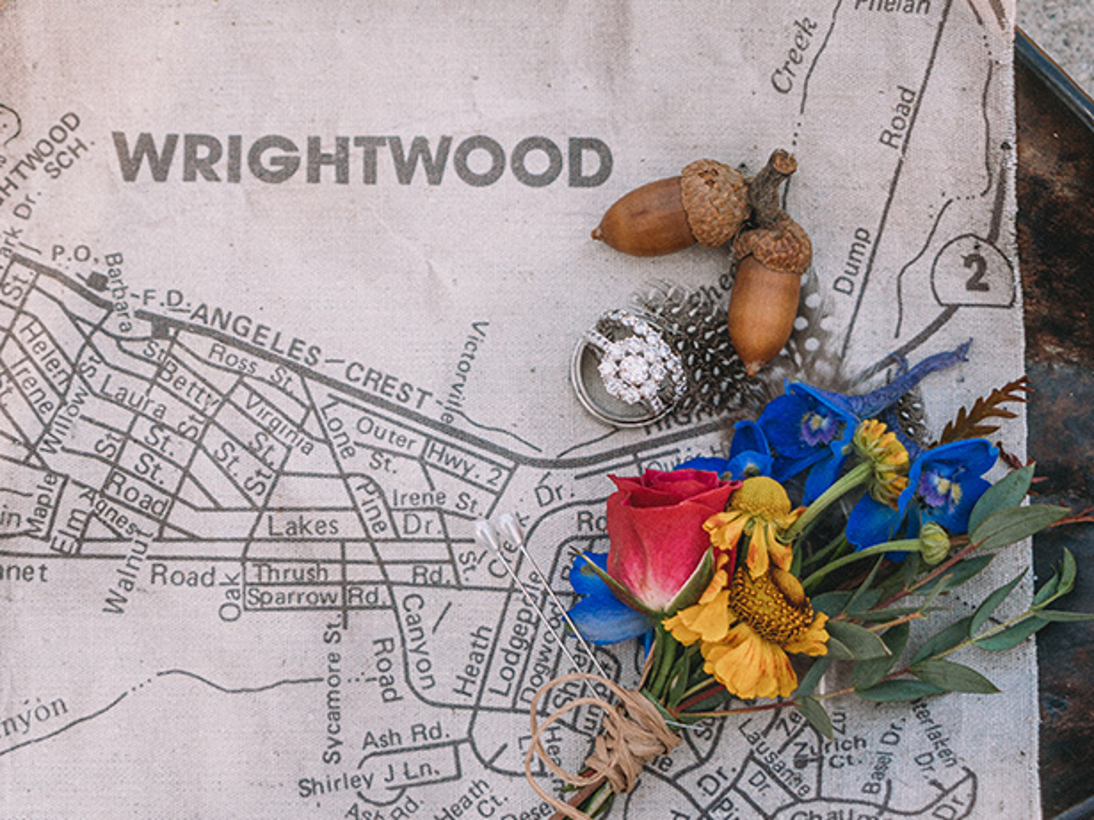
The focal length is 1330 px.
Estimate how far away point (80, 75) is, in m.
0.268
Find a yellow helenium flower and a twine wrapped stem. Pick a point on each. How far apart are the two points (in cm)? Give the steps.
Yellow helenium flower: pixel (753, 630), depth ≈ 22.7 cm
Twine wrapped stem: pixel (611, 746), depth ≈ 24.5 cm
Difference in the image plane ≈ 3.1 cm
Depth difference = 24.5 - 22.7 = 1.8 cm
Distance = √(difference in the image plane² + depth difference²) = √(3.1² + 1.8²) = 3.6 cm
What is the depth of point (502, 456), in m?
0.263
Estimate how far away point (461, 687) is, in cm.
26.0
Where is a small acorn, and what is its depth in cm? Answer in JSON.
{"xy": [767, 290], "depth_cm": 25.2}
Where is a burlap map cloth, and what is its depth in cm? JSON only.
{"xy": [255, 488], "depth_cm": 26.3}
